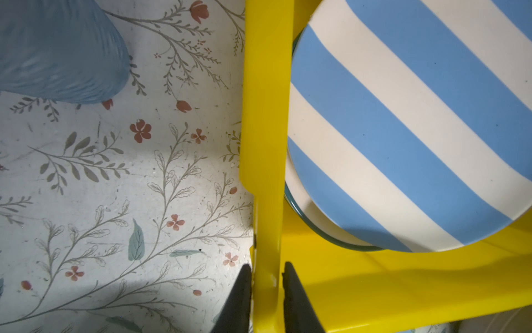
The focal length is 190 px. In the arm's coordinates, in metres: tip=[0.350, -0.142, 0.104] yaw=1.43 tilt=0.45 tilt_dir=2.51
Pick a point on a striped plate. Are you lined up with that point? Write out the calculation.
Striped plate: pixel (411, 117)
Where the gripper would land: (264, 275)
Offset right in the image ≈ 0.108 m
Offset up in the image ≈ 0.079 m
Image right, in the arm's axes = (cos(yaw), sin(yaw)) = (cos(1.43), sin(1.43)) = (0.140, 0.990)
Image up, in the arm's axes = (-sin(yaw), cos(yaw)) = (-0.990, 0.140)
Move = offset right × image right + offset up × image up = 0.108 × (0.140, 0.990) + 0.079 × (-0.990, 0.140) = (-0.063, 0.118) m
Goal = tip + move = (0.350, -0.142) + (-0.063, 0.118) = (0.287, -0.024) m
Length of the move = √((-0.063)² + 0.118²) = 0.134 m
Lined up (within 0.02 m)? 0.134 ≥ 0.02, so no
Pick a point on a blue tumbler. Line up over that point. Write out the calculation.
Blue tumbler: pixel (65, 57)
Where the gripper would land: (264, 275)
Offset right in the image ≈ -0.094 m
Offset up in the image ≈ 0.102 m
Image right, in the arm's axes = (cos(yaw), sin(yaw)) = (cos(1.43), sin(1.43)) = (0.140, 0.990)
Image up, in the arm's axes = (-sin(yaw), cos(yaw)) = (-0.990, 0.140)
Move = offset right × image right + offset up × image up = -0.094 × (0.140, 0.990) + 0.102 × (-0.990, 0.140) = (-0.114, -0.079) m
Goal = tip + move = (0.350, -0.142) + (-0.114, -0.079) = (0.236, -0.221) m
Length of the move = √((-0.114)² + (-0.079)²) = 0.139 m
Lined up already (within 0.02 m)? 0.139 ≥ 0.02, so no
